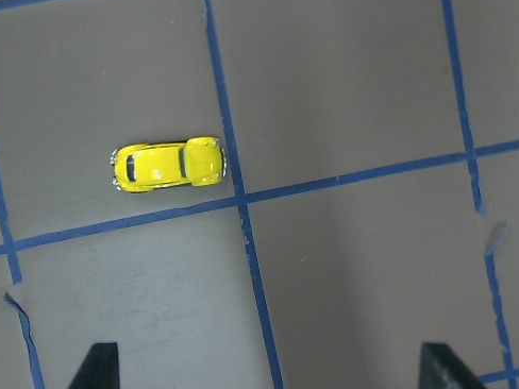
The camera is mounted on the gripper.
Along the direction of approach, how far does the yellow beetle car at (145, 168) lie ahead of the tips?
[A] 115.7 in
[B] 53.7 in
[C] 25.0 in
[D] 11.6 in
D
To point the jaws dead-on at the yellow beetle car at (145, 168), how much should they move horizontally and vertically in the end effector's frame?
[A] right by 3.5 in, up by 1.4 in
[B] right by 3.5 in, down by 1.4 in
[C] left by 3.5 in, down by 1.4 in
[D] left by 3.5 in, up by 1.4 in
D
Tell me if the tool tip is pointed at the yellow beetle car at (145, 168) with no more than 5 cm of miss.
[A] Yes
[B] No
B
